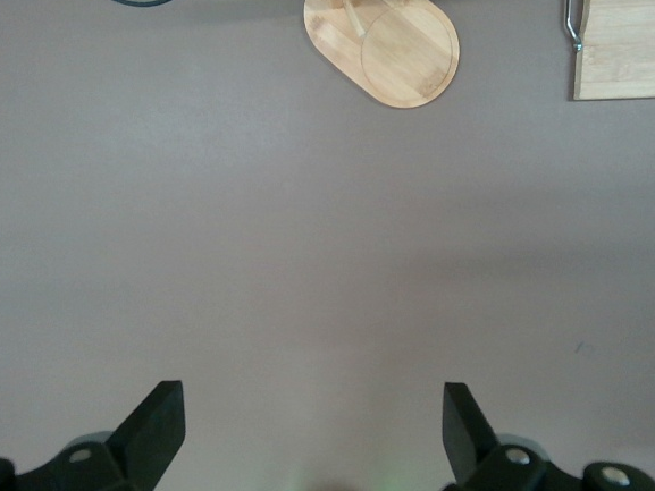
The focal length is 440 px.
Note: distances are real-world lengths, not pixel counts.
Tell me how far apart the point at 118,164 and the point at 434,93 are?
453mm

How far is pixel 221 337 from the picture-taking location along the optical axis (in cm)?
68.0

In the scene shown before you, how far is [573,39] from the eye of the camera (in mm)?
558

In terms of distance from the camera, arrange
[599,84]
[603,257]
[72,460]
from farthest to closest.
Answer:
[603,257], [599,84], [72,460]

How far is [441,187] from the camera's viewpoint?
2.014 ft

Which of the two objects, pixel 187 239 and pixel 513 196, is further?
pixel 187 239

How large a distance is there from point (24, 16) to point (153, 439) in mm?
695

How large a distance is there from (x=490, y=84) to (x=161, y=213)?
1.626 feet

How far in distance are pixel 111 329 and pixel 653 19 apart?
866 mm

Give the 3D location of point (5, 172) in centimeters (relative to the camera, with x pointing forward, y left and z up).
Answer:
(64.6, 46.7, 10.5)

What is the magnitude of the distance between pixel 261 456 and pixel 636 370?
60.1cm

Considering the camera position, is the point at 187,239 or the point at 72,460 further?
the point at 187,239

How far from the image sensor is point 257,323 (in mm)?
672

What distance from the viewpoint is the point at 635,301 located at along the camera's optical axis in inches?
24.82

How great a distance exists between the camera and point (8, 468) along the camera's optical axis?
107mm

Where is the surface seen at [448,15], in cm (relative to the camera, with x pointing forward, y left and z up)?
(56.7, -16.0, 30.3)

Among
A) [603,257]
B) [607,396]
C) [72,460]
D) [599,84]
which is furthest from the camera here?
[607,396]

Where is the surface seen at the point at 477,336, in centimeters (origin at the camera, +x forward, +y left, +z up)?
(65.6, -22.6, -13.7)

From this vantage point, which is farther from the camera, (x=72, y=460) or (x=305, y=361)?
(x=305, y=361)

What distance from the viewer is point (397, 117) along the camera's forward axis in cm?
59.8

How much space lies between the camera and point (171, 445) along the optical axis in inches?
5.73

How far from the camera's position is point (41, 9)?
0.60 m

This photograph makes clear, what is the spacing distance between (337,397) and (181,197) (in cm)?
38.5
